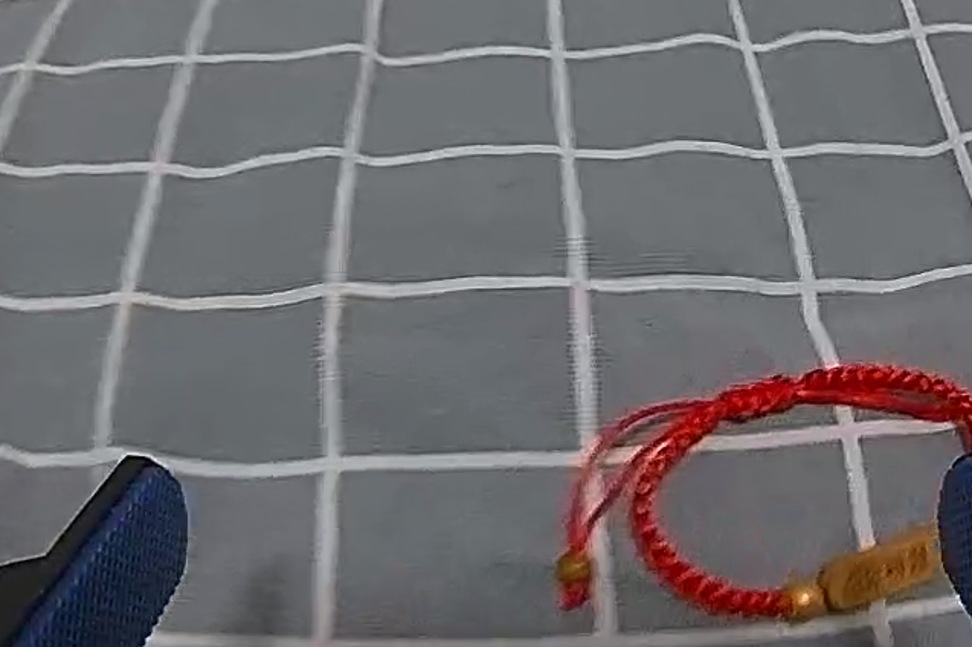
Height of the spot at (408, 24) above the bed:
0 mm
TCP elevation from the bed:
36 mm
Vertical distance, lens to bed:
160 mm
